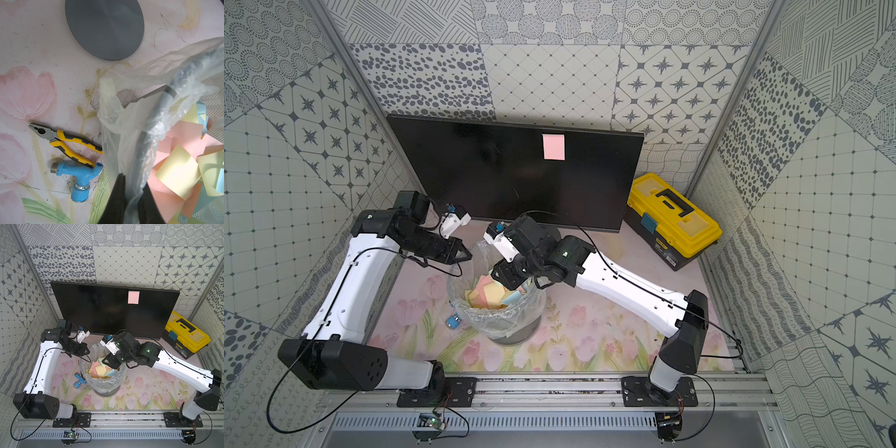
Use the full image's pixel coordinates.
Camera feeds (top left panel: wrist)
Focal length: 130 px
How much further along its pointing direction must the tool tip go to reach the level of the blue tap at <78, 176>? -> ~12.9 cm
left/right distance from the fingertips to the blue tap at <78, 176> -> 12.1 cm left
